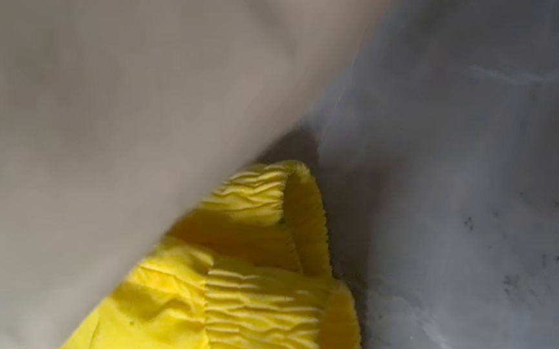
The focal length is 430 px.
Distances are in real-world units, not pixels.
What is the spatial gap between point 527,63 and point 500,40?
11mm

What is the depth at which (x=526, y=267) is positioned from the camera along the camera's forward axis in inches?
5.46

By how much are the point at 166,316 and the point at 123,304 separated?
0.02 m

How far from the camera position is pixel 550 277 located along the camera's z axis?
0.14 m

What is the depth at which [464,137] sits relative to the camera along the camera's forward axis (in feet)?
0.50

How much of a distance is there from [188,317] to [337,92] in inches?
4.12

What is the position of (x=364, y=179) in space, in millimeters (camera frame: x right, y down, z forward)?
(34, 3, 176)

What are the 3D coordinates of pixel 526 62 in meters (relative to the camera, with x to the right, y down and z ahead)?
(0.077, -0.032, 0.143)

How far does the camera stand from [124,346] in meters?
0.18

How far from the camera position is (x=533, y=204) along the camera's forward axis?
0.14 metres

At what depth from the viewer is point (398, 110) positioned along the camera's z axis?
16.8cm

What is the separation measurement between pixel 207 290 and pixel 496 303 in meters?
0.10

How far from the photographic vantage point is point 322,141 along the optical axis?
188 mm

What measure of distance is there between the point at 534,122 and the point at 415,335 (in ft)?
0.26

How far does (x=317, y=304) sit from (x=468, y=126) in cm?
7.7

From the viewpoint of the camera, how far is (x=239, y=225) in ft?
0.56

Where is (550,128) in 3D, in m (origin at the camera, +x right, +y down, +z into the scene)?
(0.083, -0.012, 0.138)

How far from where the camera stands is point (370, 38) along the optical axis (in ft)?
0.58
